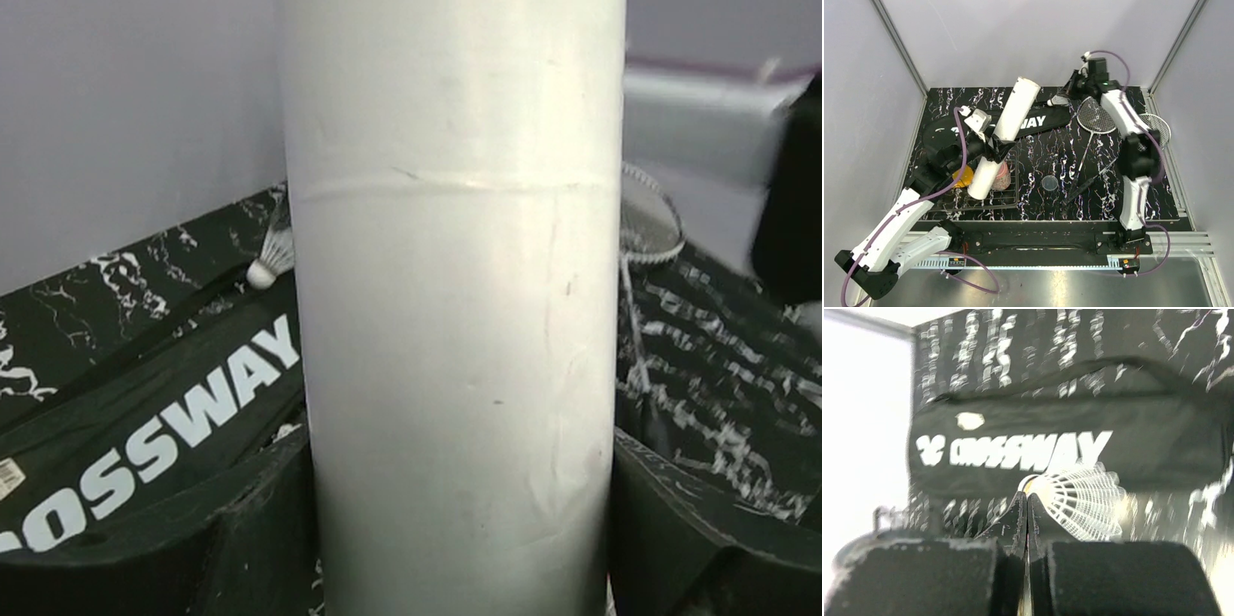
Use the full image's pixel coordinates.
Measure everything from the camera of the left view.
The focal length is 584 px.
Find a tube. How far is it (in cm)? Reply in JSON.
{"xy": [452, 299], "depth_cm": 9.3}
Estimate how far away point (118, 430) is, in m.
0.505
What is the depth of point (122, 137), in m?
0.575
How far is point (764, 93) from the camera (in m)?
0.348
